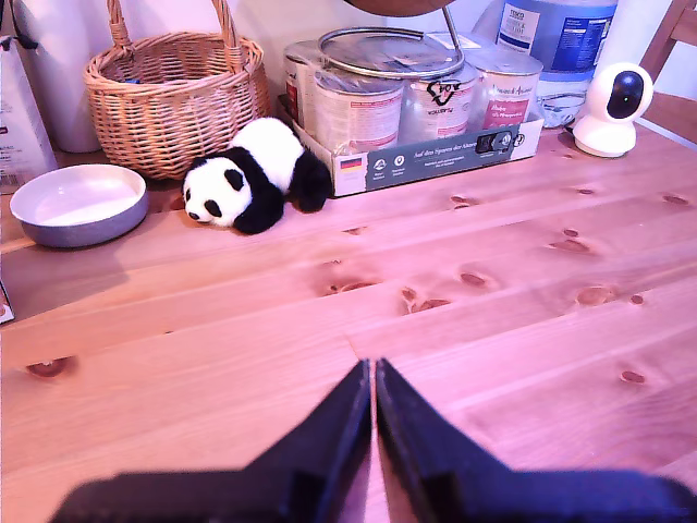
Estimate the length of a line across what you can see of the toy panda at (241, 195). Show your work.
True span ≈ 14.5 cm
Edge pixels: (200, 223), (307, 150)
Span in pixels = √((307 - 200)² + (223 - 150)²) = 130 px
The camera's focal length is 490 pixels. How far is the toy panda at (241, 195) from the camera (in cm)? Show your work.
Depth = focal length · true span / span in pixels = 490 · 14.5 / 130 = 54.7 cm
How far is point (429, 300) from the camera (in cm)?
44.5
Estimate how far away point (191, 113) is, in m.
0.528
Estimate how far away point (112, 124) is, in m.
0.527
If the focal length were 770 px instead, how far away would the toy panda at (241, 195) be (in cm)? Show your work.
Depth = focal length · true span / span in pixels = 770 · 14.5 / 130 = 85.9 cm
